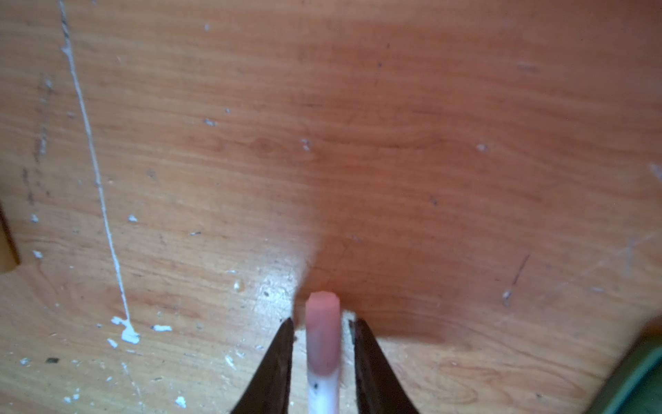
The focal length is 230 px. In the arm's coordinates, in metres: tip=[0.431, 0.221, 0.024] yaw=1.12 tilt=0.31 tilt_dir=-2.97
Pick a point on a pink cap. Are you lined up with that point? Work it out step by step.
Pink cap: at (323, 344)
Going straight down, the gripper lands at: (320, 332)
Error right in the image ≈ 0.002 m
Error up in the image ≈ 0.001 m
Image right, in the arm's axes = (cos(yaw), sin(yaw)) = (cos(1.12), sin(1.12)) = (0.436, 0.900)
Image up, in the arm's axes = (-sin(yaw), cos(yaw)) = (-0.900, 0.436)
Move = error right × image right + error up × image up = 0.002 × (0.436, 0.900) + 0.001 × (-0.900, 0.436) = (0.000, 0.002) m
New position = tip + move = (0.431, 0.221) + (0.000, 0.002) = (0.431, 0.223) m
Length of the move = √(0.000² + 0.002²) = 0.002 m
Lined up (within 0.02 m)? 0.002 < 0.02, so yes
